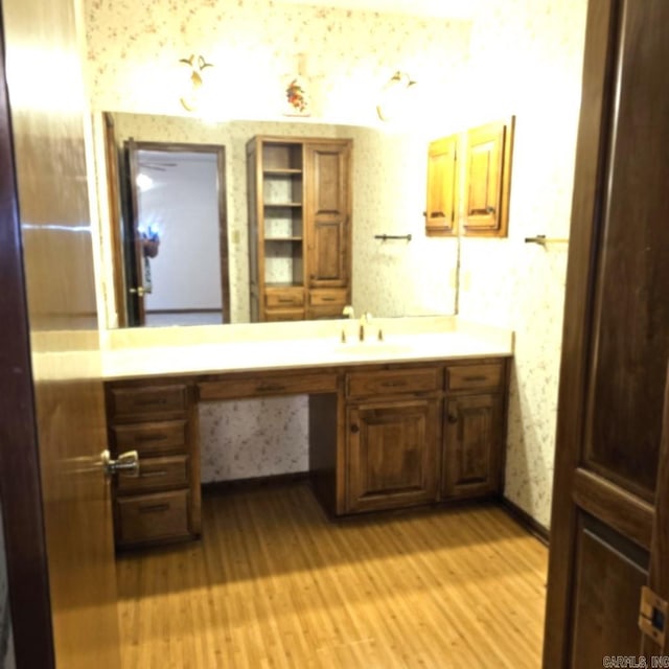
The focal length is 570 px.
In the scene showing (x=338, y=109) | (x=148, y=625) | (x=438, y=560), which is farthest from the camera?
(x=338, y=109)

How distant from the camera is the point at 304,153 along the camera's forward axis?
3.00 m

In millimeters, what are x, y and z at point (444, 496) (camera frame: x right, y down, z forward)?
(558, 817, 2895)

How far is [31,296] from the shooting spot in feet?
1.99

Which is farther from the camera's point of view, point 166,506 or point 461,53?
point 461,53

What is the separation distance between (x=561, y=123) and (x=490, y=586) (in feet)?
6.42

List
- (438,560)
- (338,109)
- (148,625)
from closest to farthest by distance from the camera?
(148,625), (438,560), (338,109)

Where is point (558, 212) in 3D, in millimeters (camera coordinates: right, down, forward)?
(976, -530, 2490)

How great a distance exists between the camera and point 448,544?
264 centimetres

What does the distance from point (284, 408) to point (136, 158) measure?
1.49 m

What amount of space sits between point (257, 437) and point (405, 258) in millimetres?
1311

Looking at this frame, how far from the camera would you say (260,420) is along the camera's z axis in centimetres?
316

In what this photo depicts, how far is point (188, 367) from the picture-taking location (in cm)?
246

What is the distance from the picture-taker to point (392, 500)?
2811 millimetres

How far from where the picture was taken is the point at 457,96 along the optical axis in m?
3.16

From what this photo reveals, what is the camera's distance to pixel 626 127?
946 mm

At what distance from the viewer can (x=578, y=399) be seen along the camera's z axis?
1092mm

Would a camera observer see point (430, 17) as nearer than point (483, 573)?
No

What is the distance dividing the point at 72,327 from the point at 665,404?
85 cm

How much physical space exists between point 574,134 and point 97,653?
2394 mm

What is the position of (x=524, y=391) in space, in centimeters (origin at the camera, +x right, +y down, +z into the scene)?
(93, 28, 280)

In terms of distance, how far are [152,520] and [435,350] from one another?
154cm

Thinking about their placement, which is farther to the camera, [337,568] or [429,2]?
[429,2]
